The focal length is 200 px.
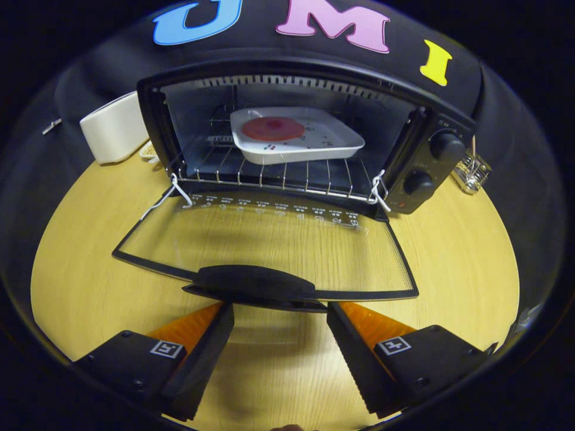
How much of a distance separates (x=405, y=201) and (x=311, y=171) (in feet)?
0.423

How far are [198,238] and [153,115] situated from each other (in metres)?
0.161

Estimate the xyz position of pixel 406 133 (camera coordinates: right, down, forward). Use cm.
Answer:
(11.7, -9.3, 15.1)

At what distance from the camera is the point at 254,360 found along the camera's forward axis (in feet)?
0.417

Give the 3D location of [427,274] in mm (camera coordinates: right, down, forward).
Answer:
(182, 84, 195)

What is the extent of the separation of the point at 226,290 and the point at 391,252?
18.9 centimetres

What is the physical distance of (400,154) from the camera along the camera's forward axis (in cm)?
17.2

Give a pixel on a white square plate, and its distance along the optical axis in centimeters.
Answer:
(301, 146), 21.0 centimeters

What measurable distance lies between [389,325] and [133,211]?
314mm

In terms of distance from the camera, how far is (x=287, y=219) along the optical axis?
225mm

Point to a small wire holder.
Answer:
(471,170)

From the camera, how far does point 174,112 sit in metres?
0.154

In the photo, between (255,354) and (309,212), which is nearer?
(255,354)

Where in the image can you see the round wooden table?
(462, 251)

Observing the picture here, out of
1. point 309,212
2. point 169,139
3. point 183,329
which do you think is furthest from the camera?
point 309,212

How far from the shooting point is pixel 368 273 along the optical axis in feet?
0.626

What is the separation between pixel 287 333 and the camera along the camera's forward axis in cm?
14.8

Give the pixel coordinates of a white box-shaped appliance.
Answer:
[115, 129]

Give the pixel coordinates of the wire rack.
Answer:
[265, 177]

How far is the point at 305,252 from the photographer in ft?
0.659

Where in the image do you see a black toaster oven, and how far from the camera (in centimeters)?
(432, 150), 15.1 centimeters

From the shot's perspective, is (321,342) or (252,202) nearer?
(321,342)

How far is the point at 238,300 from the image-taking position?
14.8cm
